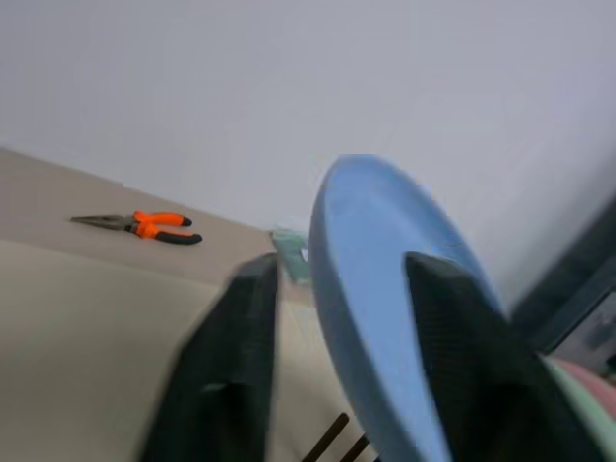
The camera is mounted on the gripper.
1. Work out how far the spot at pixel 530,139 is from the camera's viewpoint.
Options: 1.536 m | 0.803 m | 2.938 m | 5.621 m
0.803 m
2. Which one is more distant from the lens: the spot at pixel 395,246 or the spot at pixel 570,172?
Options: the spot at pixel 570,172 | the spot at pixel 395,246
the spot at pixel 570,172
3. What distance is the spot at pixel 583,267 from the camera at?
Options: 4.346 m | 1.545 m | 0.921 m | 2.591 m
0.921 m
4. Please report the distance between the lens and the spot at pixel 582,179.
Options: 1.624 m | 0.906 m
0.906 m
5. Could you estimate how far the spot at pixel 600,143 is from the camera?
Options: 0.182 m | 0.514 m | 0.306 m | 0.863 m
0.863 m
